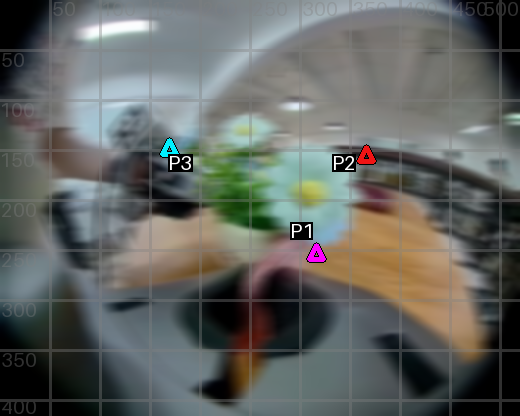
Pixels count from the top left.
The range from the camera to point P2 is 60.0 centimetres.
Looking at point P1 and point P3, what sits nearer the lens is point P3.
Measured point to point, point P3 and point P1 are 27.4 centimetres apart.
